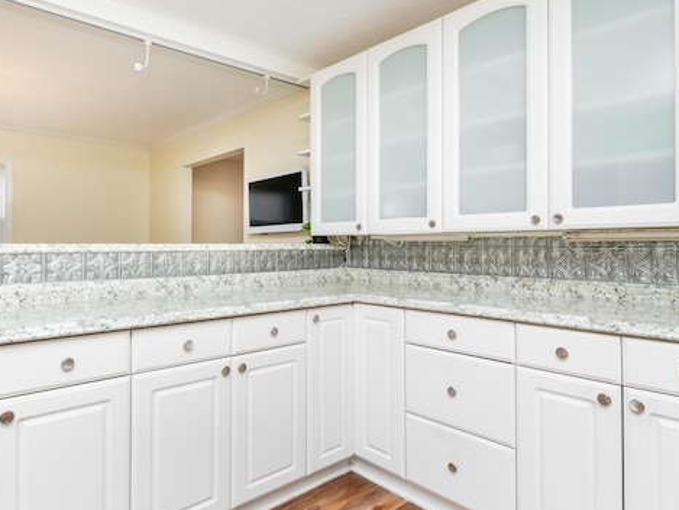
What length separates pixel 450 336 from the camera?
5.82ft

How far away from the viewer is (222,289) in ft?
7.01

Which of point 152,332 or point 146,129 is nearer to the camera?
point 152,332

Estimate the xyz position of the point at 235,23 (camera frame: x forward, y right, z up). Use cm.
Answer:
(222, -52, 115)

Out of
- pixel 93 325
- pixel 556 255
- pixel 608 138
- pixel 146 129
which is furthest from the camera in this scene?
pixel 146 129

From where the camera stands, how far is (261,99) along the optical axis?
3427mm

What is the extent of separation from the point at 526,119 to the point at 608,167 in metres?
0.33

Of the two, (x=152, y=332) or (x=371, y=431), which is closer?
(x=152, y=332)

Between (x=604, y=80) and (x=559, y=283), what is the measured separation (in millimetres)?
791

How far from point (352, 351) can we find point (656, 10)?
160cm

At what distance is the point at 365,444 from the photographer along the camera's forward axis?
2061mm

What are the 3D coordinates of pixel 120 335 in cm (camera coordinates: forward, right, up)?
(133, -67, -25)

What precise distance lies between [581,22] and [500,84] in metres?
0.31

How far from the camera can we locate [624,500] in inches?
55.3

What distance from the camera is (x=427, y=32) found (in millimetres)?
2008

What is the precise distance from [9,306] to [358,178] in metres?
1.60

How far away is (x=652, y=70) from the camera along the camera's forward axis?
1516 millimetres

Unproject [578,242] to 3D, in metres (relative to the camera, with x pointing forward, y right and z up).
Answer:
(1.95, 0.96, 0.05)

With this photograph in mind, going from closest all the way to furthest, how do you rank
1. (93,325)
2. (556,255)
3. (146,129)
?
(93,325), (556,255), (146,129)

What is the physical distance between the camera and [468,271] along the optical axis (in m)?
2.26

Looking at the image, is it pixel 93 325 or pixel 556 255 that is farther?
pixel 556 255

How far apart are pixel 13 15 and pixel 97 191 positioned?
2975mm

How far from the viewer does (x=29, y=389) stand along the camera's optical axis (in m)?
1.15
